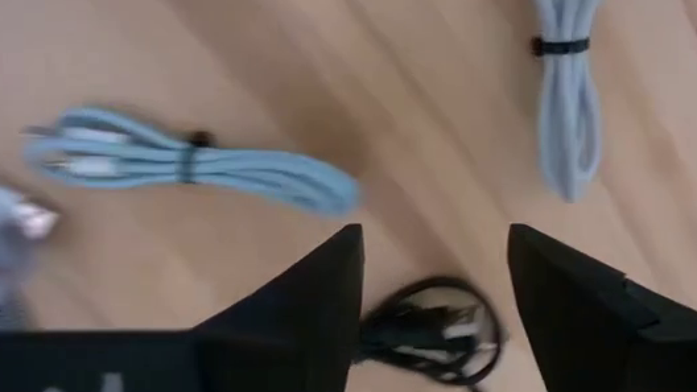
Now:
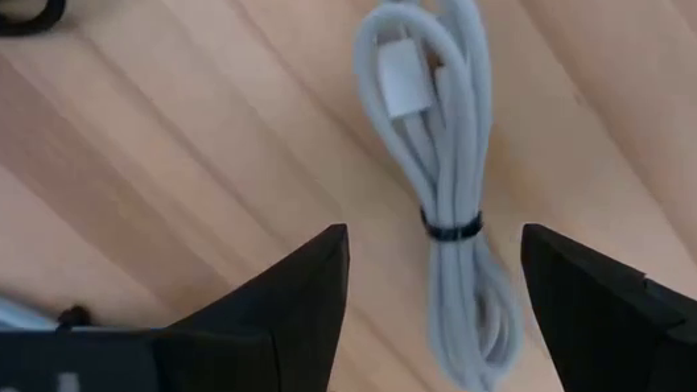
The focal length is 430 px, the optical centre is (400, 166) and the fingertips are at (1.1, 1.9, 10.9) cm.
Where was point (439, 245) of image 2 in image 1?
[556, 58]
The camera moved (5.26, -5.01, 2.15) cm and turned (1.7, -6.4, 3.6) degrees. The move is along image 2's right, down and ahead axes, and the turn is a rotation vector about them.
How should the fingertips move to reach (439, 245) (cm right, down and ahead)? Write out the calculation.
Same point in image 1: (556, 58)
Lens distortion: small
Without the rotation = (556, 58) rotated by (-1.7, 6.4, -3.6) degrees = (604, 55)
Shift in y = 55 - 245 = -190 px
Pixels from centre = 55 - 166 = -111 px
Depth = (focal length * move down - pixels from centre * move ahead) / shift = (430 * (-5.01) - (-111) * 2.15) / (-190) = (-2154.3 - (-238.65)) / (-190) = -1915.65 / (-190) = 10.1 cm
Right of the camera = (x - centre x) * depth / focal length = (439 - 400) * 10.1 / 430 = 0.9 cm
Down from the camera = (y - centre y) * depth / focal length = (245 - 166) * 10.1 / 430 = 1.9 cm
Offset = (right, down, depth) - fingertips = (0.9, 1.9, 10.1) - (1.1, 1.9, 10.9) = (-0.2, 0.0, -0.8) cm
Between the fingers? yes
